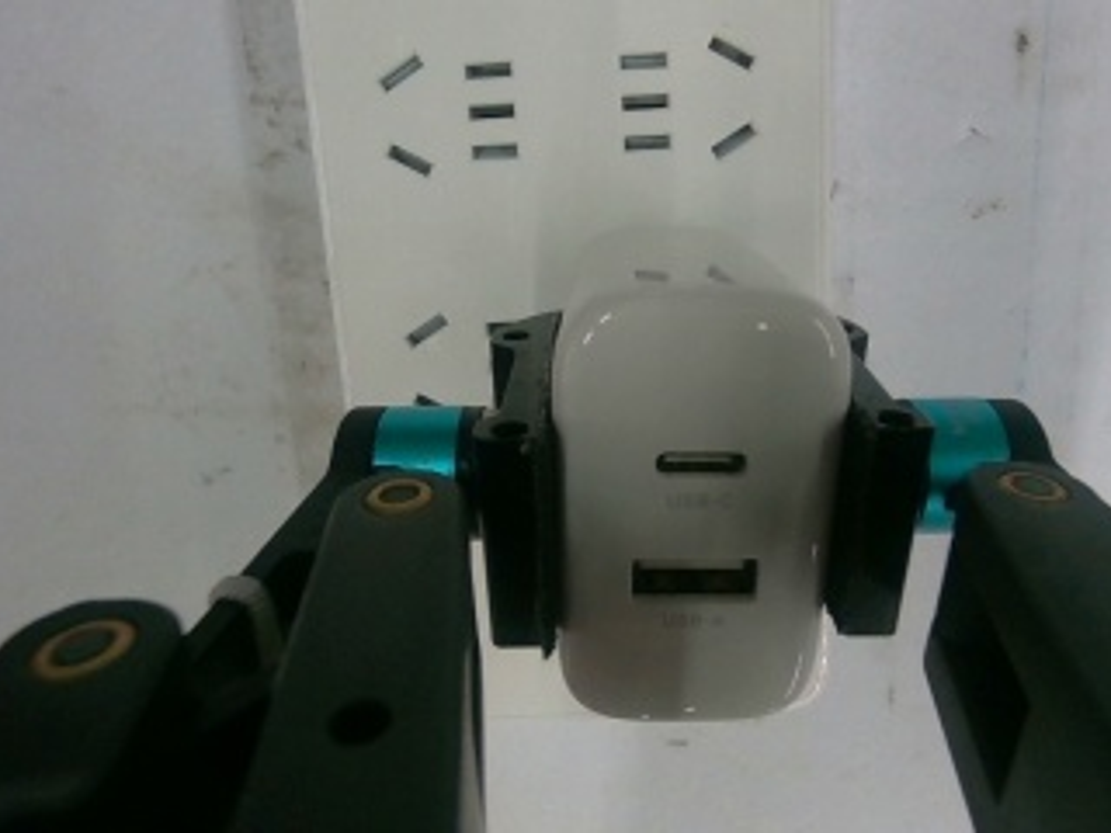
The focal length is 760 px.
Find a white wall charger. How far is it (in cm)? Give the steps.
Pixel: (699, 400)
Edges: (564, 473), (834, 473)
Apparent size = 834 - 564 = 270 px
True size ≈ 3.3 cm
Distance from the camera = focal length · true size / apparent size = 760 · 3.3 / 270 = 9.3 cm
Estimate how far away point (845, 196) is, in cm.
15.3
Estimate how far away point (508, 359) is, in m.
0.104
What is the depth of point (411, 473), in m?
0.083
